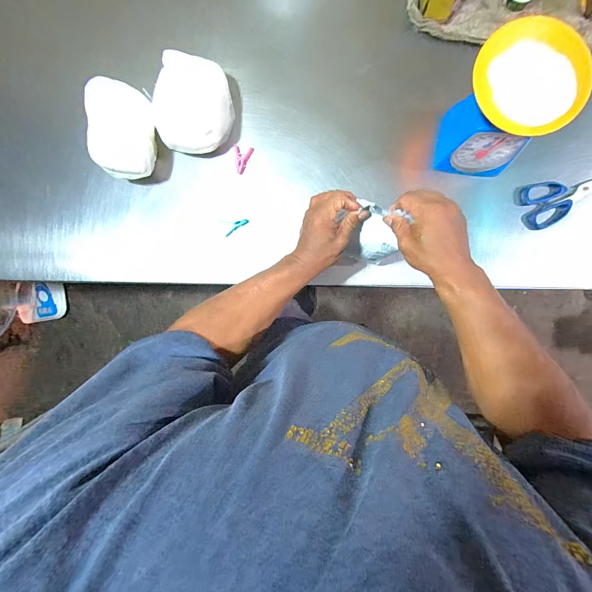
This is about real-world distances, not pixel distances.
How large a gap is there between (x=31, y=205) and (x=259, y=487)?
2.552 feet

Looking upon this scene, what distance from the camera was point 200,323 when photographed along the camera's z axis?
1.192 ft

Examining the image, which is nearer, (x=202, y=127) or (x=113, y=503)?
(x=113, y=503)

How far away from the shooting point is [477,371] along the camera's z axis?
0.33m

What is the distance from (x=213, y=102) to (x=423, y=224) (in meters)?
0.43

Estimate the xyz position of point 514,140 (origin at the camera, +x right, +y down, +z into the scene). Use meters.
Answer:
(0.358, -0.253, 0.462)

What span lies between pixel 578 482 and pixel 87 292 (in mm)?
1772

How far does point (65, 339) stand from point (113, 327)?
0.39 m

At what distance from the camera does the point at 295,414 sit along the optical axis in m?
0.21

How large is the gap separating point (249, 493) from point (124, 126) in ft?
1.97

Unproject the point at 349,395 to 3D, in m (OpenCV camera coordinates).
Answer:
(0.047, 0.088, 0.252)

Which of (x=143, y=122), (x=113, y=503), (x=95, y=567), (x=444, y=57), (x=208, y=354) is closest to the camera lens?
(x=95, y=567)

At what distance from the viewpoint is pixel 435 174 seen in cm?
72.5

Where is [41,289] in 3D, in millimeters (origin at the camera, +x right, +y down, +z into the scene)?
(-1302, -34, 1486)

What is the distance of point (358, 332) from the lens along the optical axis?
1.284ft

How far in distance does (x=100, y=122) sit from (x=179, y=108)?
5.37 inches

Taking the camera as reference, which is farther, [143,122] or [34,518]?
[143,122]

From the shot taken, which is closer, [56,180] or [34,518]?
[34,518]

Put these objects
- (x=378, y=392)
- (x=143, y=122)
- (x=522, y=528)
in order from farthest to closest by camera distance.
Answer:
1. (x=143, y=122)
2. (x=378, y=392)
3. (x=522, y=528)

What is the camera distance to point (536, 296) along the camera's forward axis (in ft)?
4.34

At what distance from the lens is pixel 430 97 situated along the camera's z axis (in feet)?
2.06

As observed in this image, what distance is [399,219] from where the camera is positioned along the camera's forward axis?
39.7 centimetres

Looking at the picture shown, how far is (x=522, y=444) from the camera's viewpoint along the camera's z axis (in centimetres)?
28.1
